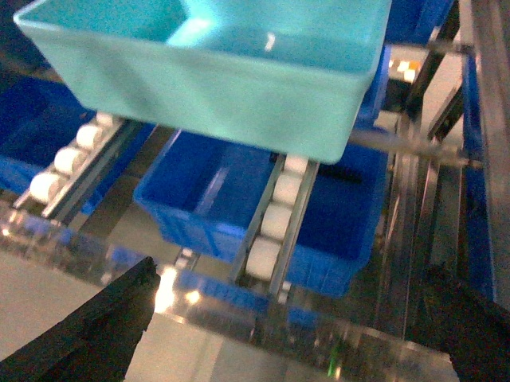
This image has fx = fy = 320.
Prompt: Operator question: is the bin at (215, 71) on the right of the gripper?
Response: no

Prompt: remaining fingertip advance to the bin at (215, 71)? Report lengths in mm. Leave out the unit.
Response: 197

